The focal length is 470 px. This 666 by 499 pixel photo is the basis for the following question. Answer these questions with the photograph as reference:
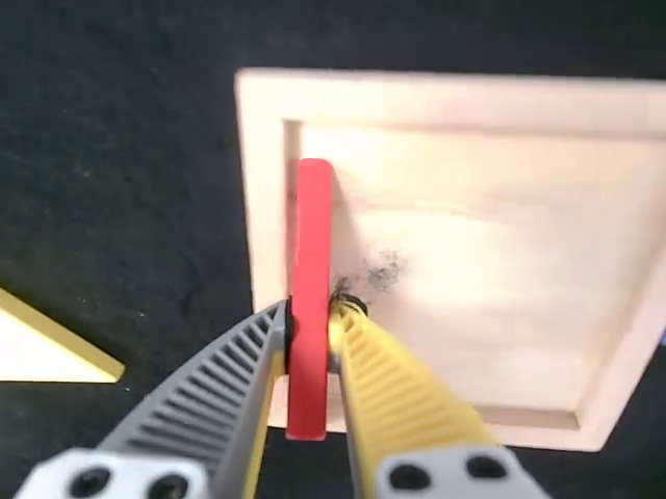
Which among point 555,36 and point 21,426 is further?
point 21,426

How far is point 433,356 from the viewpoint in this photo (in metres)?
0.17

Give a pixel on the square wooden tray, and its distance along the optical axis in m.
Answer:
[447, 251], 0.149 m

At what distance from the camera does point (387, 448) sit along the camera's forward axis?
84 millimetres

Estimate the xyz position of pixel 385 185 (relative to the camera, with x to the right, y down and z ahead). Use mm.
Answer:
(16, -19, 140)

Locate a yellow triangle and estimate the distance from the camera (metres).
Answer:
[47, 348], 0.177 metres

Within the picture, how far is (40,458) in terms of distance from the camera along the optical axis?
0.713 ft

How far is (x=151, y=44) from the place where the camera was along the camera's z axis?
0.13 meters

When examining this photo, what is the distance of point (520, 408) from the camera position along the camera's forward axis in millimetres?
181

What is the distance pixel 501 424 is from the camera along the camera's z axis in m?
0.18

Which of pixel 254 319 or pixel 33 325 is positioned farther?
pixel 33 325

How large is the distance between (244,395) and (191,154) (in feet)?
0.26

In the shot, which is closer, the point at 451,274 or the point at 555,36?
the point at 555,36

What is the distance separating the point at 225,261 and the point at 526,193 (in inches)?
3.88

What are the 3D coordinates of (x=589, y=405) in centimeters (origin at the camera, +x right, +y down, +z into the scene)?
(9.5, 5.8, 17.4)

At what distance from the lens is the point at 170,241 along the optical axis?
16.0 cm

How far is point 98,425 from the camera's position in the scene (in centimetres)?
20.5

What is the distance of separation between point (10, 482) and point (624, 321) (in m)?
0.28

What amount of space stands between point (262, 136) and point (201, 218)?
0.04 metres
